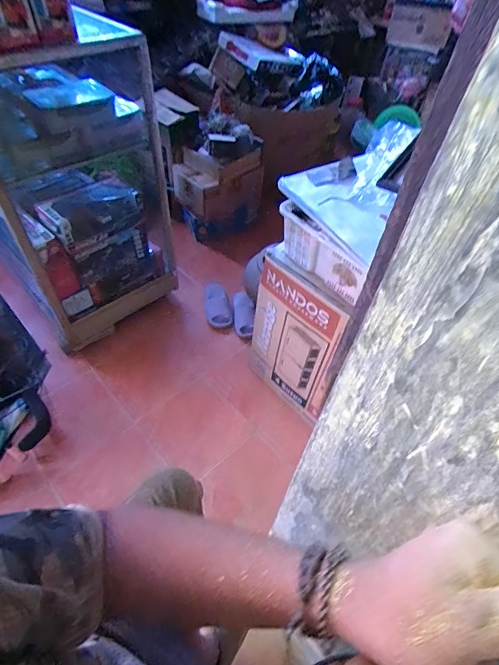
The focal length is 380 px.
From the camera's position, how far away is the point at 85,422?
1.387 metres

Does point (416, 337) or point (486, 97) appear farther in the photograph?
point (416, 337)

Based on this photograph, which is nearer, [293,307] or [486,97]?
[486,97]

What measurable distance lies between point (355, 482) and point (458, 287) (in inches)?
8.35

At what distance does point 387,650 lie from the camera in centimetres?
17.5

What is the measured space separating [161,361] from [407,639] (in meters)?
1.447

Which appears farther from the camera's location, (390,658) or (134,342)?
(134,342)

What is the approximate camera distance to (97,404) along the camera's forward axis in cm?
144.8

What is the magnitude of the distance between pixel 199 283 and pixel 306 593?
1.694m

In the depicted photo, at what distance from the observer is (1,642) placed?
212 mm

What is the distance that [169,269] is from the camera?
5.327 feet

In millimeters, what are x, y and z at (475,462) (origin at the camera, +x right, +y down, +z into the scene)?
(126, 72, 209)

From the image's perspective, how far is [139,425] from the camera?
1.330 metres

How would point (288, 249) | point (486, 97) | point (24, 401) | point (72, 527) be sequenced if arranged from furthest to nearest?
point (24, 401) → point (288, 249) → point (72, 527) → point (486, 97)

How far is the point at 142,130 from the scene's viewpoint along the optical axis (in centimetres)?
123.9

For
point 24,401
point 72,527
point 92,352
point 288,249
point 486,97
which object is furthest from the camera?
point 92,352

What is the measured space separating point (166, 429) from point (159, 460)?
13.5 centimetres

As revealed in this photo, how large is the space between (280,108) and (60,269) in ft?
4.717

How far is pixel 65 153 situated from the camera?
1.236m

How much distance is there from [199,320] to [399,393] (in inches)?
55.78

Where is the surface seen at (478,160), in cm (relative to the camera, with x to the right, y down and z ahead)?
(8.3, -6.2, 13.5)

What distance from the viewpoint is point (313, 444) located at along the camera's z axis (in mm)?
337

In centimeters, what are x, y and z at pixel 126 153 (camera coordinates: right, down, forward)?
(-45.1, -65.6, 137.2)
